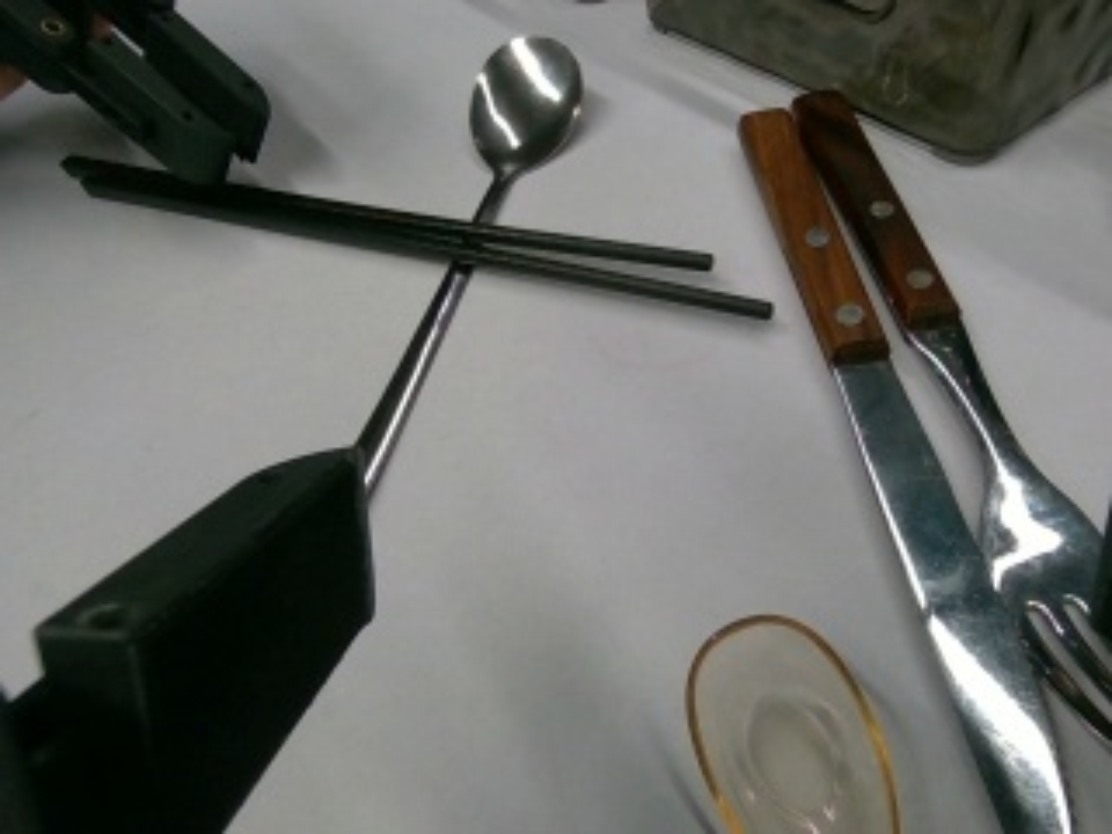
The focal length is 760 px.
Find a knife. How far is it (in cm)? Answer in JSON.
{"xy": [967, 616], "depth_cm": 12.7}
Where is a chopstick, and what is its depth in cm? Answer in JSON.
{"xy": [265, 210], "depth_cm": 22.6}
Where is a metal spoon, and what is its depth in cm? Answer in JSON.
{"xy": [526, 88], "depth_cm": 23.5}
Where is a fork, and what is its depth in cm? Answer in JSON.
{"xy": [1040, 540], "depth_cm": 13.4}
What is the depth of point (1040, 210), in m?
0.193
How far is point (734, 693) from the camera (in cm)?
12.5
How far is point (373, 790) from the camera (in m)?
0.122
